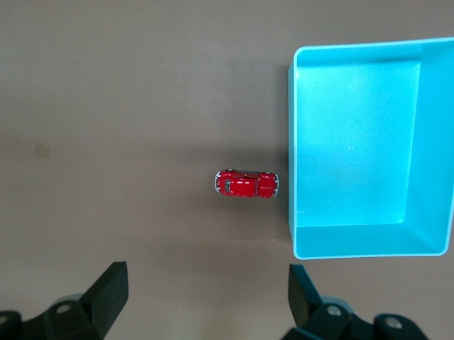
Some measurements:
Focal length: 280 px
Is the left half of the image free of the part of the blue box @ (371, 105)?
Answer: yes
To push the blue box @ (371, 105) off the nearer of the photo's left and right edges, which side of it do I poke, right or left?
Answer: left
